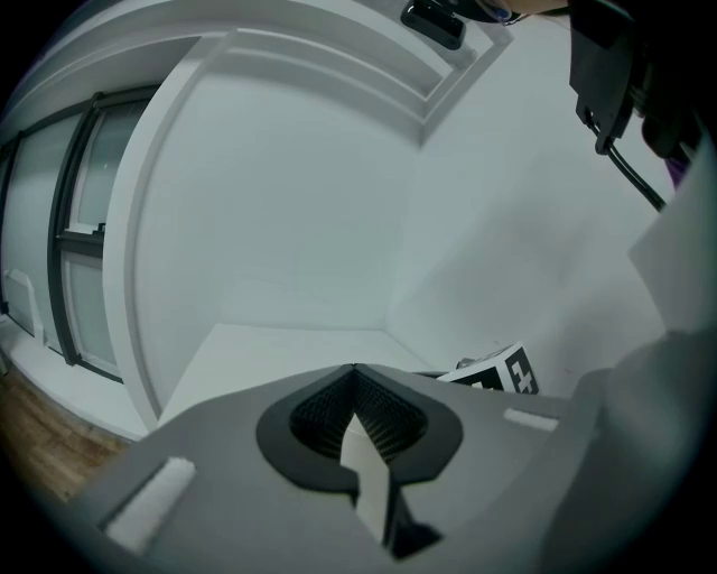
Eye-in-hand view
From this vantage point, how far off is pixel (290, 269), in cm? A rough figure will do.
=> Roughly 50 cm.
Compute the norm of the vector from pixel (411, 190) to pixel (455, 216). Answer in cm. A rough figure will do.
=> Just about 26 cm.
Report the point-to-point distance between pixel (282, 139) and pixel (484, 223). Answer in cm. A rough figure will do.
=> roughly 65 cm
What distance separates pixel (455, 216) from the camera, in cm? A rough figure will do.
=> The camera is 48 cm from pixel (455, 216).
